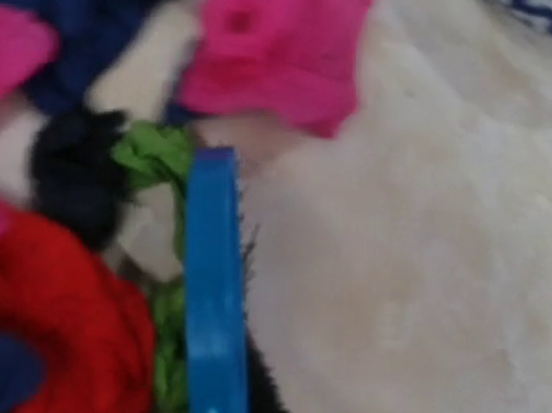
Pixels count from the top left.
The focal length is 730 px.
If you measured from the camera, would the spot at <339, 57> or the spot at <67, 359> be closer? Reply in plain English.
Answer: The closer one is the spot at <67, 359>.
If you measured from the camera, would the spot at <489, 319> or the spot at <311, 363> be closer? Reply in plain English.
Answer: The closer one is the spot at <311, 363>.
Compute the depth of the spot at <452, 332> in camera coordinates. Reply in plain English.
Answer: 229 mm, roughly.
If I'm looking through this camera, how far away is the spot at <301, 157>? Reply in plain English.
Answer: Looks like 214 mm.
How far is the spot at <339, 57> located from the spot at <311, 363>? Reply in plain English.
Answer: Close to 87 mm.
